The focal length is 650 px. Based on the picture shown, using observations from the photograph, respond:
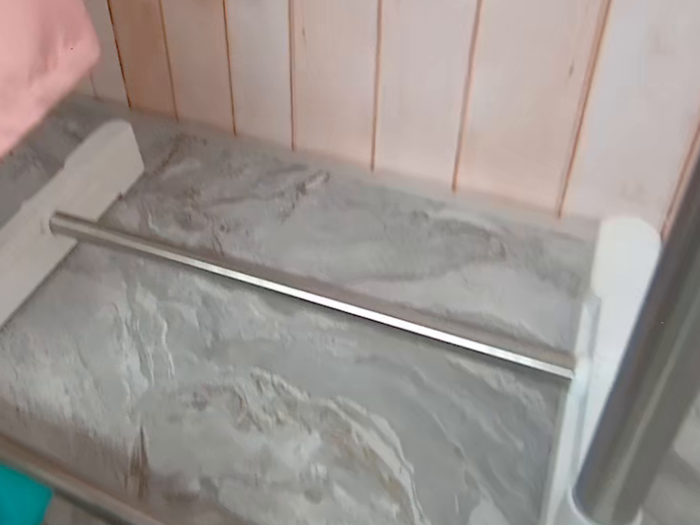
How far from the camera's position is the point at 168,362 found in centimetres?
40.0

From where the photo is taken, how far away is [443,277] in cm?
45.1

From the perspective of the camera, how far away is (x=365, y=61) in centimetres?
50.5

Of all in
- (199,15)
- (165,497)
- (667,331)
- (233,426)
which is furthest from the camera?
(199,15)

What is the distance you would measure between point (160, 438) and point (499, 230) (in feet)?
0.873

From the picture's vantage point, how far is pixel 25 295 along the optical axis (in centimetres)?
43.2

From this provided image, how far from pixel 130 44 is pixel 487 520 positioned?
0.484 meters

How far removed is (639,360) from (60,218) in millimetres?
376

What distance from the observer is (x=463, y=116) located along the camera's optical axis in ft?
1.643

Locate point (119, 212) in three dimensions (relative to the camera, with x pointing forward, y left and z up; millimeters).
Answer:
(502, 190, 38)

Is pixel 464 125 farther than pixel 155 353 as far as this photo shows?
Yes

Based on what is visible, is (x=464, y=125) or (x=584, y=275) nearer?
(x=584, y=275)

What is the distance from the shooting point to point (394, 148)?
0.537m

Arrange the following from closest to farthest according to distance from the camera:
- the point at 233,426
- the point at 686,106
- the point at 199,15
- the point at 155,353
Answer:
the point at 233,426 → the point at 155,353 → the point at 686,106 → the point at 199,15

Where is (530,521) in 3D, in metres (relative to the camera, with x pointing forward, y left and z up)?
(0.344, -0.081, -0.115)

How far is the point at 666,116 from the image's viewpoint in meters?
0.451

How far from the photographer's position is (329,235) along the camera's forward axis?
477 millimetres

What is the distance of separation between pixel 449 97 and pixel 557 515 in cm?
28.5

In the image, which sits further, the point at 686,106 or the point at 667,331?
the point at 686,106

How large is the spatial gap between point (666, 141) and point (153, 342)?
348mm

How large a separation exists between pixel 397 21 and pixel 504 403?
0.255m

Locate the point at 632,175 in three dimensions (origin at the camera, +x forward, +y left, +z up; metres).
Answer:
(0.481, -0.180, 0.056)

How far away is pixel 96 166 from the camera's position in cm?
48.2
